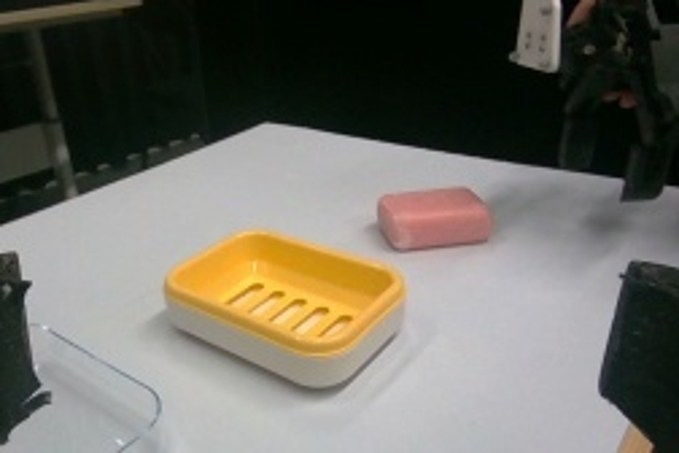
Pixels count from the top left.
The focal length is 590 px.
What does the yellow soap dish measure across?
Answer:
5.4 inches
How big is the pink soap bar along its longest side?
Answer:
3.1 inches
